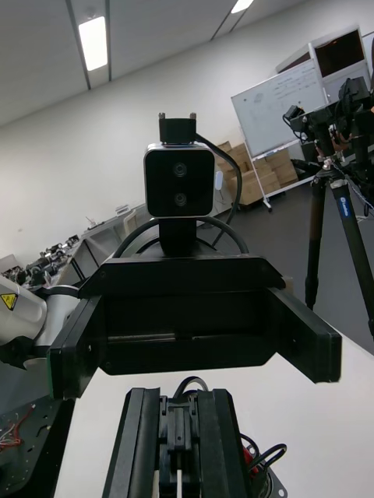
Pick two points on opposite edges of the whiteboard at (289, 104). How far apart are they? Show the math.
Actual span ≈ 126.2 cm
Endpoints: (241, 128), (322, 89)
Span in the image = √((322 - 241)² + (128 - 89)²) = 90 px
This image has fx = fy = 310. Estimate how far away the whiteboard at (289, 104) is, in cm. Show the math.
Depth = focal length · actual span / span in the image = 310 · 126.2 / 90 = 434.7 cm
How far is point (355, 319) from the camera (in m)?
1.863
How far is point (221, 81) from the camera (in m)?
4.905
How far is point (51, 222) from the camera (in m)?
4.838
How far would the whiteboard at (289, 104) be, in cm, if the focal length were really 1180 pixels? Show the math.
Depth = focal length · actual span / span in the image = 1180 · 126.2 / 90 = 1654.6 cm
